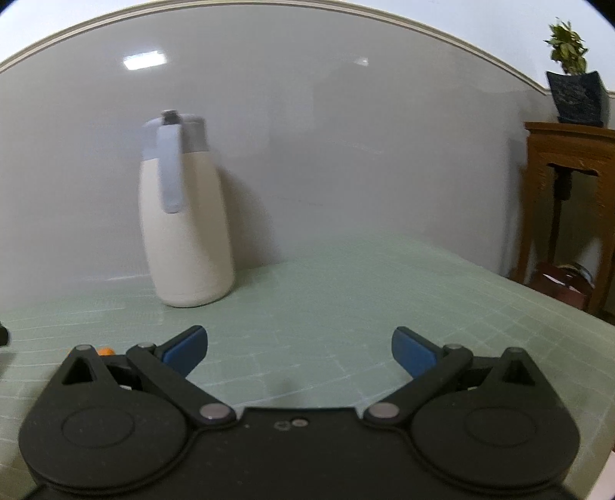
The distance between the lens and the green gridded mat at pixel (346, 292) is sixteen inches.
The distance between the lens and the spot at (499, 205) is twenty-eight inches.
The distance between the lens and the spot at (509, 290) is fourteen inches.
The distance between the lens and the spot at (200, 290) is fifteen inches.
